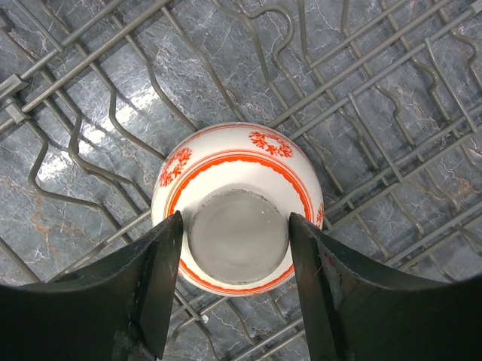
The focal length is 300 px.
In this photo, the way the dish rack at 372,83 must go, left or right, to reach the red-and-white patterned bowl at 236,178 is left.
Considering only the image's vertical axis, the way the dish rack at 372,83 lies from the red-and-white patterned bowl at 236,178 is up.
